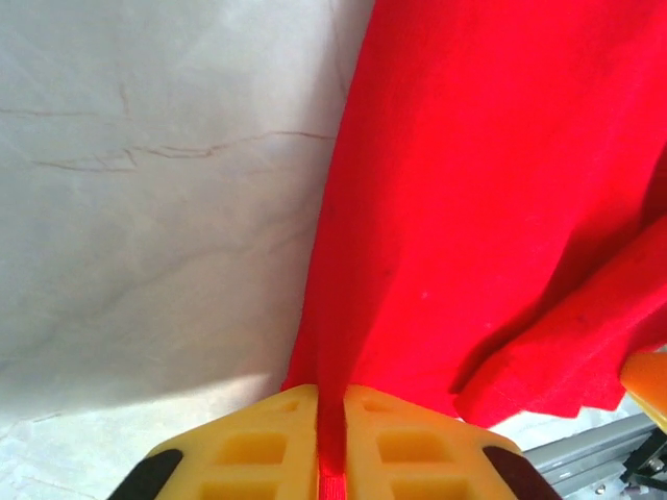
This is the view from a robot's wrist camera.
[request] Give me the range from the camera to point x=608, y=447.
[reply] 29.2 centimeters
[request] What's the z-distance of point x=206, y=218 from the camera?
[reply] 7.1 centimeters
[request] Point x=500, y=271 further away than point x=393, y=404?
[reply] Yes
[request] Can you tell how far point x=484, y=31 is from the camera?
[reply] 6.8 centimeters
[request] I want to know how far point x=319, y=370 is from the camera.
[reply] 8.5 centimeters
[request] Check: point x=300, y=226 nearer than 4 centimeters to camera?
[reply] No
